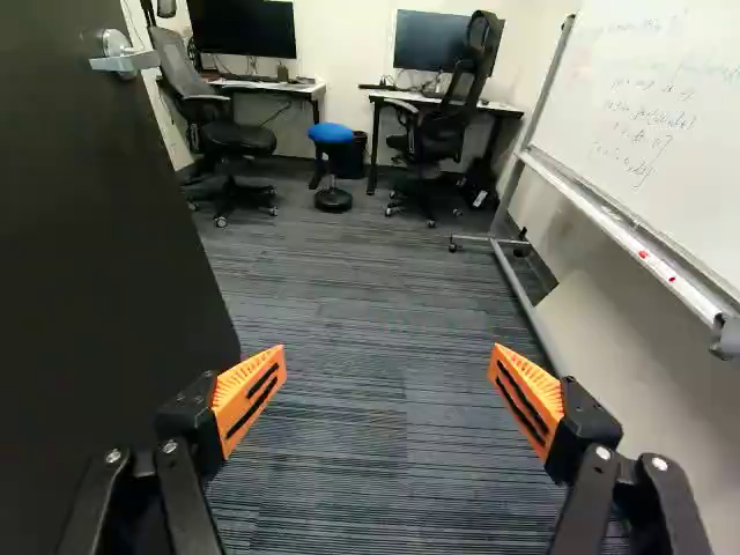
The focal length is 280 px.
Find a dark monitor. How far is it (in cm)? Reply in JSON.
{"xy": [248, 28], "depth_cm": 211.5}
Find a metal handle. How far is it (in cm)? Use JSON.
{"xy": [124, 60], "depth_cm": 44.8}
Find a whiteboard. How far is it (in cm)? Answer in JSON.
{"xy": [641, 118], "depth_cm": 83.1}
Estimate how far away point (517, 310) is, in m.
1.527
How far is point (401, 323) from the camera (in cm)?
139.4
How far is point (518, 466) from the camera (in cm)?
93.8
